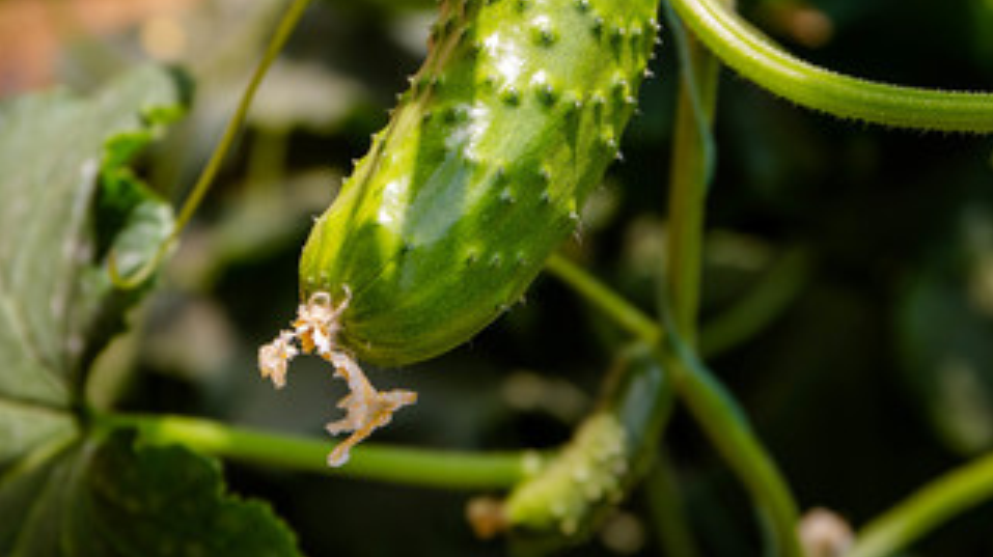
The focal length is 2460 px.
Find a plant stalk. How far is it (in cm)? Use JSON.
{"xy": [315, 455], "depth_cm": 44.4}
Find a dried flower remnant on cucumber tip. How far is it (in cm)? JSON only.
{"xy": [343, 368], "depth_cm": 34.6}
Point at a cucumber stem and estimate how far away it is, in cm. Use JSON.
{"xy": [817, 79], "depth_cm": 38.0}
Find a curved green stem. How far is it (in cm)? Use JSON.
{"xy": [306, 1], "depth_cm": 40.3}
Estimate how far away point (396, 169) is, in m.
0.354
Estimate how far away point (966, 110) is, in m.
0.371
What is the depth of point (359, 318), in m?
0.345
